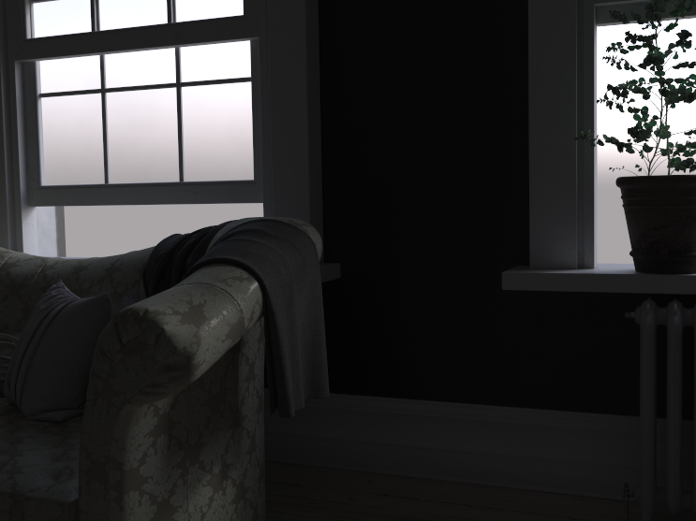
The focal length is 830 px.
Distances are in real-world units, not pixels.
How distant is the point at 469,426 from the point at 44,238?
2519 millimetres

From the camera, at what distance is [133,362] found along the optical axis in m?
2.05

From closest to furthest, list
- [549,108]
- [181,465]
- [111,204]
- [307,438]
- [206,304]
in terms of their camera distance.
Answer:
[206,304]
[181,465]
[549,108]
[307,438]
[111,204]

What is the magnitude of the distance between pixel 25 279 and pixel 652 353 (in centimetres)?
250

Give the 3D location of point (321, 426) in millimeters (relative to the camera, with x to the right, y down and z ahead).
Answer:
(-116, 741, 3724)

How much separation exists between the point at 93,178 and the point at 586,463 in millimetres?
2635

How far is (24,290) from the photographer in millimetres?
3489

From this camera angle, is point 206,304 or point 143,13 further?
point 143,13

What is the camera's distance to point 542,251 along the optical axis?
10.4 ft

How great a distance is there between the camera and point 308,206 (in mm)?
3536

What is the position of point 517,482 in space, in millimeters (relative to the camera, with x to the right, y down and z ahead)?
(691, 904, 3374)

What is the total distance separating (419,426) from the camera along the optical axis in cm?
354

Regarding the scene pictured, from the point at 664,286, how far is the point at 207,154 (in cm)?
208

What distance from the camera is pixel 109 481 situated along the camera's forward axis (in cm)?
211

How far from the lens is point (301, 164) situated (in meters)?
3.53

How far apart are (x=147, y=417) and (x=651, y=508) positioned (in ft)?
5.84

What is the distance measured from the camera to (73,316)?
2.91 m

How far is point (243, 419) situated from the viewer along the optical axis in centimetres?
262

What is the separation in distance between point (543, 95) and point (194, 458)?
1.83 meters

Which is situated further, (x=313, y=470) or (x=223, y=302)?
(x=313, y=470)

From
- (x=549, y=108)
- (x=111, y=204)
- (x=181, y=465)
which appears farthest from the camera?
(x=111, y=204)

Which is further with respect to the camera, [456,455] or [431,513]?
[456,455]

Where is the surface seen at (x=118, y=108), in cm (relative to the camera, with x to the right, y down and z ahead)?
(-110, -73, 401)
